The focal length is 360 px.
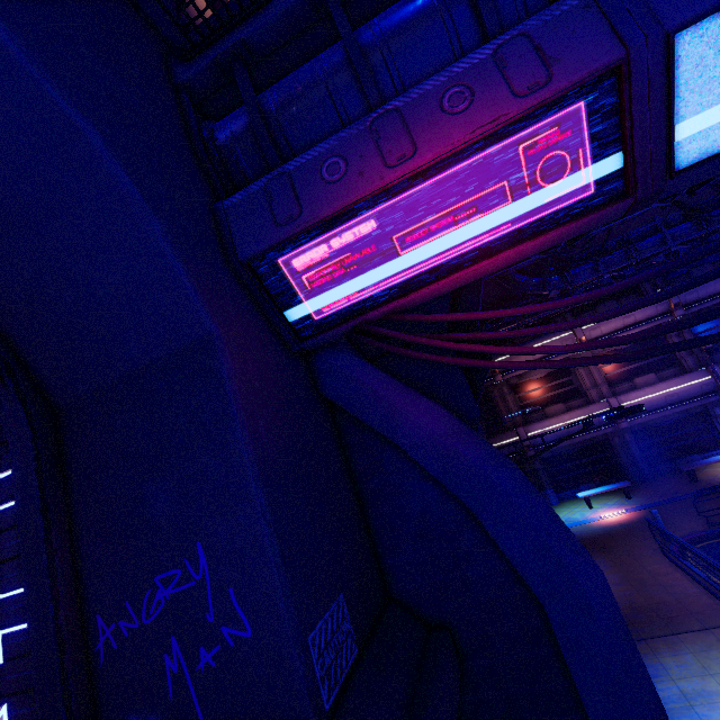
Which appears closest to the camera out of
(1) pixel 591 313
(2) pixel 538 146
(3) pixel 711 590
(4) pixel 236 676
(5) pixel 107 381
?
(4) pixel 236 676

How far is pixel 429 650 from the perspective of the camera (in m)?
4.60

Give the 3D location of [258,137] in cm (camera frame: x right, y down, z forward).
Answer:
(-137, -299, 485)

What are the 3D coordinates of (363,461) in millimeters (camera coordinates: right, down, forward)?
(63, 1624, 5742)

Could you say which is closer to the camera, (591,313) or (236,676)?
(236,676)

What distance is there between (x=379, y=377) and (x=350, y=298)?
54.8 inches

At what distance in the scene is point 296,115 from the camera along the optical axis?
16.1 feet

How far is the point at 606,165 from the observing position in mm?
4148

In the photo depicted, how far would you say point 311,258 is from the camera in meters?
4.73

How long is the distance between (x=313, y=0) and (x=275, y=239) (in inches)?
129

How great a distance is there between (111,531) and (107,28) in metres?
5.75

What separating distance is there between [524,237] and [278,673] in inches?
212

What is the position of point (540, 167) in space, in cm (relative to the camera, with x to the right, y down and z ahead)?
(208, -222, 415)

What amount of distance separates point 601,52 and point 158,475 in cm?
633

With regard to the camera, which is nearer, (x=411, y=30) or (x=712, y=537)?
(x=411, y=30)

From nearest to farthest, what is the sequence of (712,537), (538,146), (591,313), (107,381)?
(538,146) < (107,381) < (712,537) < (591,313)

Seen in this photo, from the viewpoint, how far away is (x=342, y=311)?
517 centimetres

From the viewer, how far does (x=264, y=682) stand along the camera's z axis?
128 inches

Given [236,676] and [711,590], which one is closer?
[236,676]

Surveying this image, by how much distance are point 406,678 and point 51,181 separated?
6438mm

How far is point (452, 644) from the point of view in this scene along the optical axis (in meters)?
4.90

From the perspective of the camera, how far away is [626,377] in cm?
2100

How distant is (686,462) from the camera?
761 inches
